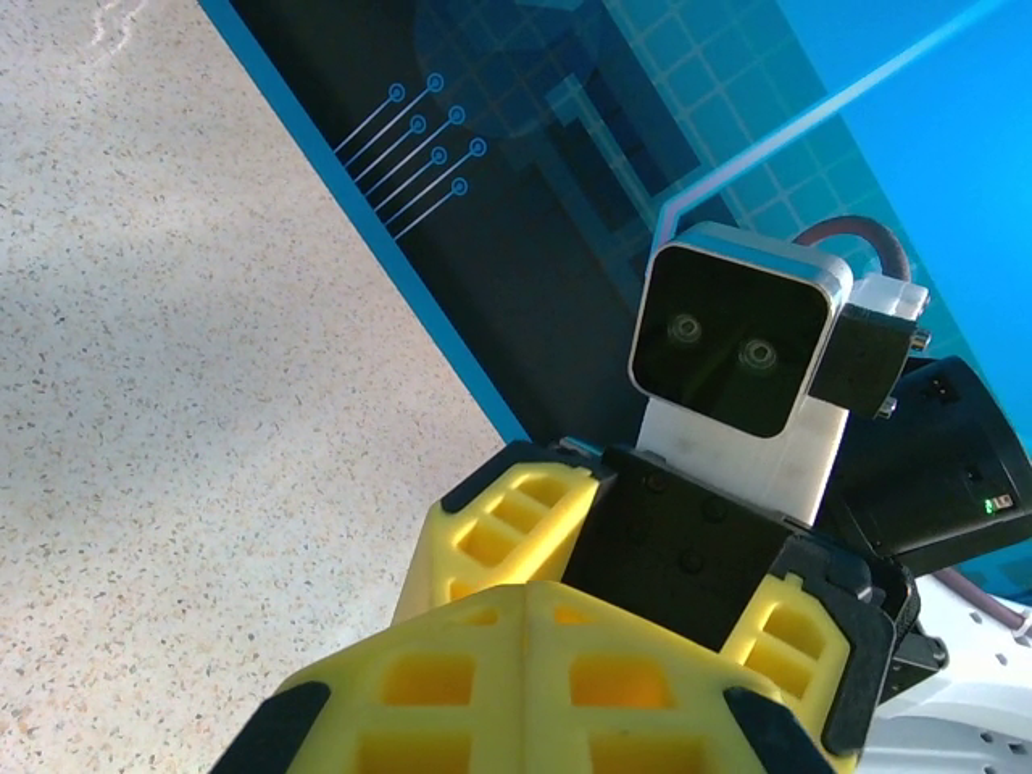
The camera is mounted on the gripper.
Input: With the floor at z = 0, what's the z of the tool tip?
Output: 27.5 cm
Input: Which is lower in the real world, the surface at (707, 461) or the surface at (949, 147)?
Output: the surface at (707, 461)
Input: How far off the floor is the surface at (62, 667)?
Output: 0.0 cm
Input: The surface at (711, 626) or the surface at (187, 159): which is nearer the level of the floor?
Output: the surface at (187, 159)
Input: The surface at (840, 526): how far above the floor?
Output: 29.9 cm
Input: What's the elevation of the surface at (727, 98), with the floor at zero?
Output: 34.2 cm
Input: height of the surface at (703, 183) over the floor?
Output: 28.9 cm
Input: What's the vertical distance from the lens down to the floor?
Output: 33.1 cm
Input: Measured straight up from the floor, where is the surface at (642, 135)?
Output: 26.7 cm
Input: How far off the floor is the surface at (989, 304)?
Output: 43.7 cm
